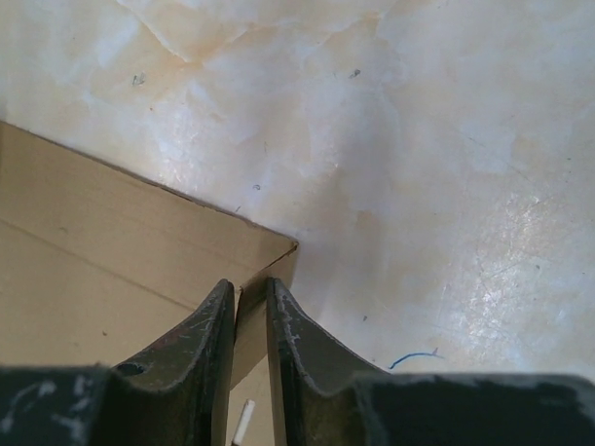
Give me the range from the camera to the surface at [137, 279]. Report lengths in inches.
In this image, the depth of the surface at [137, 279] is roughly 7.4 in.
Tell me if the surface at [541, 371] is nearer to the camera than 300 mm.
Yes.
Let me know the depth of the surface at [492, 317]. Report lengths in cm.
The surface at [492, 317] has a depth from the camera of 15.5 cm.
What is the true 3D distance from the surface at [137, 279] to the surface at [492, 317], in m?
The distance from the surface at [137, 279] to the surface at [492, 317] is 0.146 m.
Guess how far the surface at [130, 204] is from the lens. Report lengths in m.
Seen from the camera, the surface at [130, 204] lies at a depth of 0.179 m.
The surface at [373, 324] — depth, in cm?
The z-distance from the camera to the surface at [373, 324] is 16.6 cm.
